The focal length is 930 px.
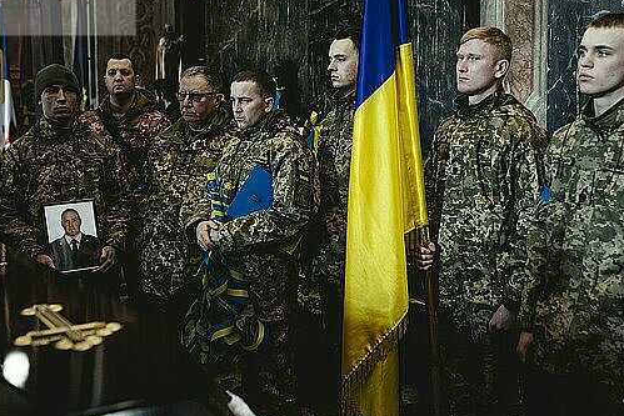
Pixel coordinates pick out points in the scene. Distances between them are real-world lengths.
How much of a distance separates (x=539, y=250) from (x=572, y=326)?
0.82 ft

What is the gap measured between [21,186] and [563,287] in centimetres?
251

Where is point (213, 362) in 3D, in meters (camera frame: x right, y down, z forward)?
(-0.38, 0.60, 3.58)

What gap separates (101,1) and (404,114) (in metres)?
5.77

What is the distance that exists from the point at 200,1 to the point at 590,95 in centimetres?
483

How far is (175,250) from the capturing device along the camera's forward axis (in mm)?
4222

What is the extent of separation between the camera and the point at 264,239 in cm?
344

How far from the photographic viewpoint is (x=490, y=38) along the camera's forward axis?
10.4ft

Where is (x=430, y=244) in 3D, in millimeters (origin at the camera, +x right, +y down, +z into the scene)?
(388, 118, 3025)

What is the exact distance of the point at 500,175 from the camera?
3140 millimetres

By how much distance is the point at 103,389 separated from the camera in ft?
6.22

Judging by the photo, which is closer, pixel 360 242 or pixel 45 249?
pixel 360 242

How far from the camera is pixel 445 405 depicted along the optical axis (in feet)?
11.3

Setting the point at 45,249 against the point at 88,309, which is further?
the point at 45,249

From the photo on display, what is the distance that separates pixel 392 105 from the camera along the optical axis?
118 inches

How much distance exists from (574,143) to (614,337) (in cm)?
59

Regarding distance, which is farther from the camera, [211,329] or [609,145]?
[211,329]

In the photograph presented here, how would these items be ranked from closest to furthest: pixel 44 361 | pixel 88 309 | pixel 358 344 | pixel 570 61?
pixel 44 361 → pixel 88 309 → pixel 358 344 → pixel 570 61

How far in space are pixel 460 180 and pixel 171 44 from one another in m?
4.42

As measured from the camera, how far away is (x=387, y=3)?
3009 millimetres

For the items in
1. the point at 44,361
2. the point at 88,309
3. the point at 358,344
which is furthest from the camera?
the point at 358,344

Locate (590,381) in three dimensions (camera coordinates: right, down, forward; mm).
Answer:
(823, 513, 2735)

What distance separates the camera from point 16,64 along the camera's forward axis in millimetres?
8504
